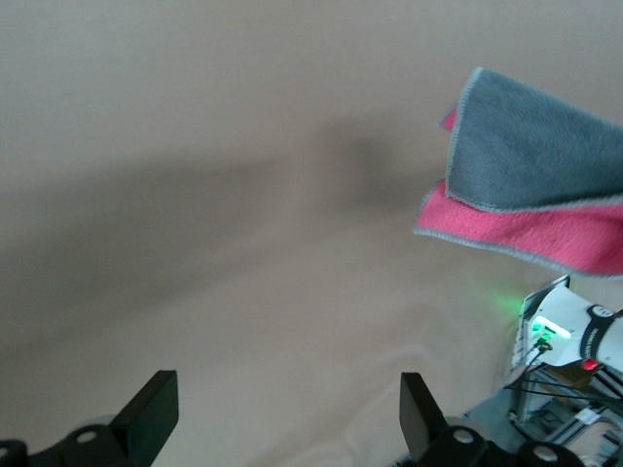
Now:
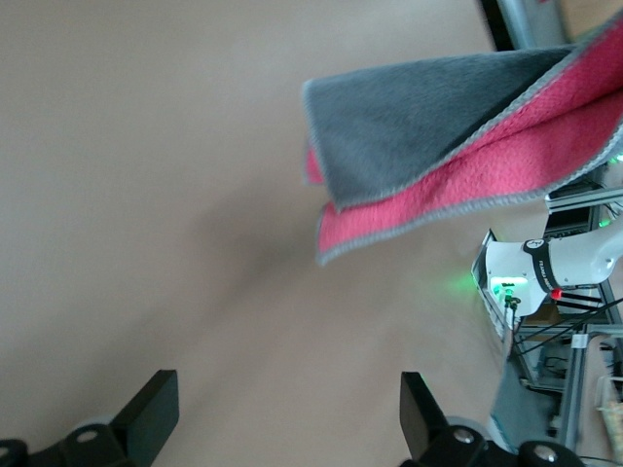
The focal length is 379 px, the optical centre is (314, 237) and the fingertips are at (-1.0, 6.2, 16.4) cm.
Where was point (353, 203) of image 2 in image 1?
[459, 199]
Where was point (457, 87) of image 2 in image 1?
[589, 157]
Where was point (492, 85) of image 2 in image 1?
[615, 171]
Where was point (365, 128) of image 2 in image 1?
[499, 147]
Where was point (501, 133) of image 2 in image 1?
[594, 213]
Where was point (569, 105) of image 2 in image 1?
out of view
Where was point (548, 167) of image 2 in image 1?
[605, 261]
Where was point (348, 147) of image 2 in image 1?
[477, 157]
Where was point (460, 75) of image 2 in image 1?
[598, 149]
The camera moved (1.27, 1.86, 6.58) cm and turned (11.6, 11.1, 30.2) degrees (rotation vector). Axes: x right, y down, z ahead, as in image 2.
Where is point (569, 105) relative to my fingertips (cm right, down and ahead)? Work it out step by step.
Match in image 1: out of view, so can't triangulate
Depth ≈ 17.2 cm
Right of the camera ≈ 11.8 cm
Down from the camera ≈ -6.1 cm
From the fingertips = (right, down, depth) - fingertips = (11.8, -6.1, 17.2) - (-1.0, 6.2, 16.4) = (12.8, -12.3, 0.8) cm
Between the fingers? no
